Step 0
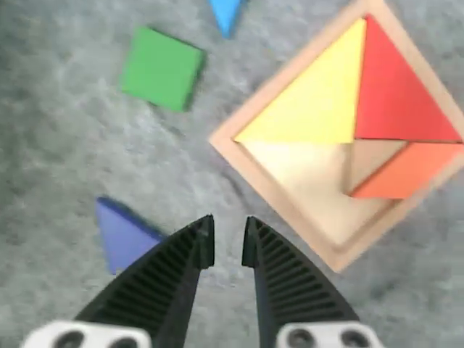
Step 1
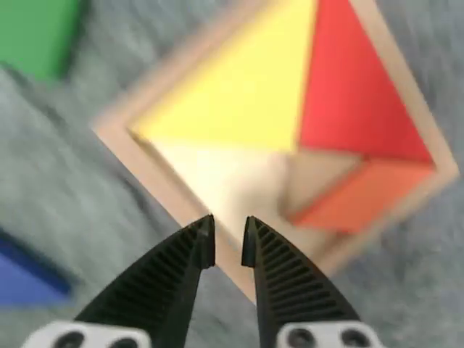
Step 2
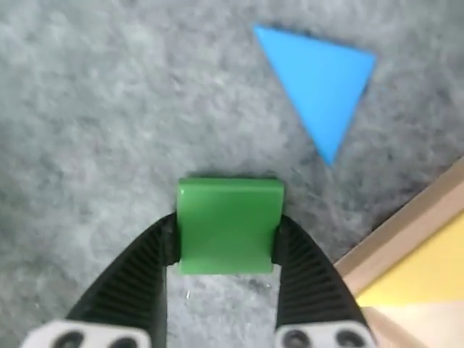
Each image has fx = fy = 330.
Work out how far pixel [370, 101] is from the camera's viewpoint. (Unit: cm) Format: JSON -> {"result_cm": 10.3}
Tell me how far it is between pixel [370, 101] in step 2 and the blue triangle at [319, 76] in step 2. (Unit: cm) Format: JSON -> {"result_cm": 2.2}
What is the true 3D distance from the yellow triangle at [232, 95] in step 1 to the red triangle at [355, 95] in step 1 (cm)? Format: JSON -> {"result_cm": 5.3}
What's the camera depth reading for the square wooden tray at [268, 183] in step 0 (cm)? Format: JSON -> {"result_cm": 19.5}
